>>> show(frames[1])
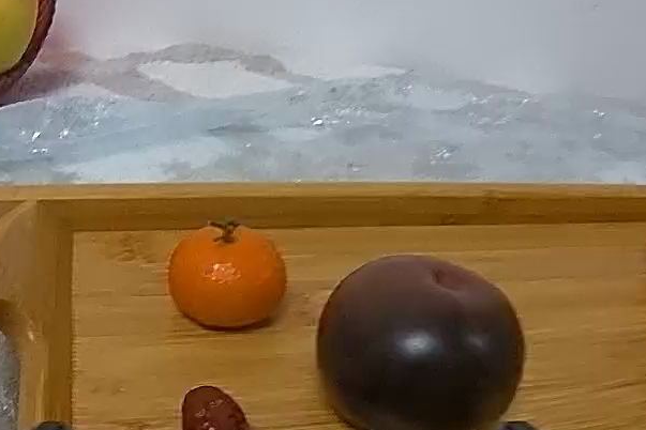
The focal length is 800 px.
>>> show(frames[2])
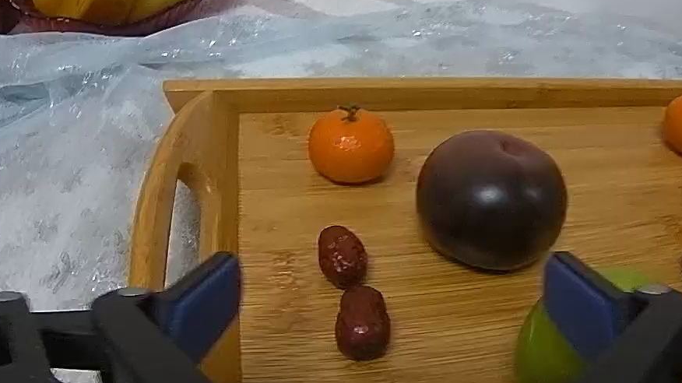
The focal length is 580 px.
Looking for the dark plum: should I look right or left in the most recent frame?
right
